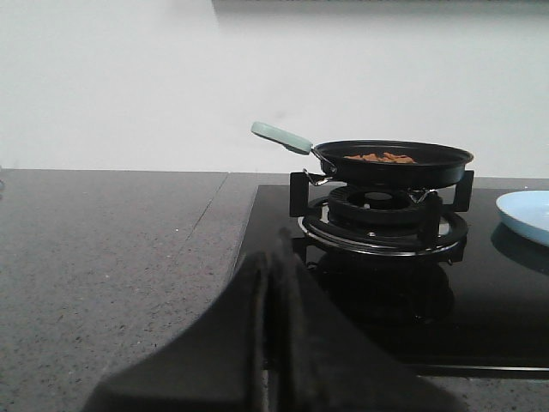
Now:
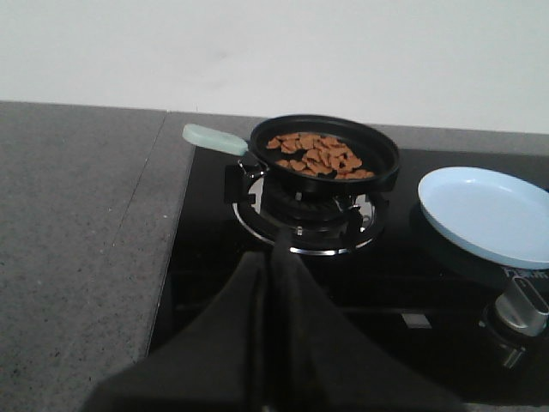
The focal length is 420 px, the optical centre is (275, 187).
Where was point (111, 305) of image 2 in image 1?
[178, 291]
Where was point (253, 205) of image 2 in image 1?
[320, 219]
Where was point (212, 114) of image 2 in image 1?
[271, 173]
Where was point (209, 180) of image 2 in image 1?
[272, 210]
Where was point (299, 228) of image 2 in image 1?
[372, 233]
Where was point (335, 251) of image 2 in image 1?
[415, 253]
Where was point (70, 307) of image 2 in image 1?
[137, 293]
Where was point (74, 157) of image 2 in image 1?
[143, 199]
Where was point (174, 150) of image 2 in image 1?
[237, 194]
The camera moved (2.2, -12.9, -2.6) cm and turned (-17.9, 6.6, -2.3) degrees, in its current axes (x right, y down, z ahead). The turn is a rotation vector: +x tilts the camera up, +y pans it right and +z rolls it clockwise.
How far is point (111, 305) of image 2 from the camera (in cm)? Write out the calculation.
In image 1: (178, 291)
Lens distortion: small
Corrected for the turn = (178, 291) rotated by (17.9, -6.6, 2.3) degrees = (127, 154)
Parallax in y = 154 − 305 = -151 px
Pixels from centre = 154 − 187 = -33 px
Depth = (focal length × move down − pixels from centre × move ahead) / parallax = (420 × (-12.9) − (-33) × (-2.6)) / (-151) = (-5418 − 85.8) / (-151) = -5503.8 / (-151) = 36.4 cm
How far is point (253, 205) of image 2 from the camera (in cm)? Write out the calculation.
In image 1: (320, 219)
Lens distortion: small
Corrected for the turn = (320, 219) rotated by (17.9, -6.6, 2.3) degrees = (273, 87)
Parallax in y = 87 − 205 = -118 px
Pixels from centre = 87 − 187 = -100 px
Depth = (focal length × move down − pixels from centre × move ahead) / parallax = (420 × (-12.9) − (-100) × (-2.6)) / (-118) = (-5418 − 260) / (-118) = -5678 / (-118) = 48.1 cm
